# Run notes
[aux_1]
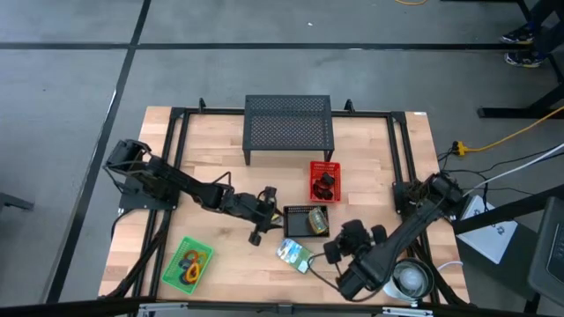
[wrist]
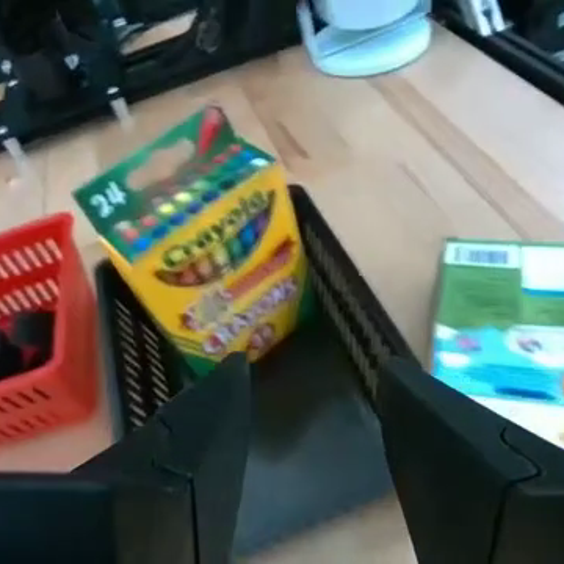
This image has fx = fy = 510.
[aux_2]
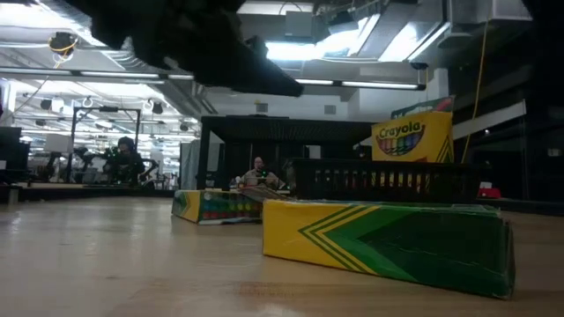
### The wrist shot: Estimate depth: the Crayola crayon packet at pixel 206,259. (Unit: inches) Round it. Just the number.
8

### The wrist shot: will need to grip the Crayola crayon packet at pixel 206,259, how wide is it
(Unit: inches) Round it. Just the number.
3

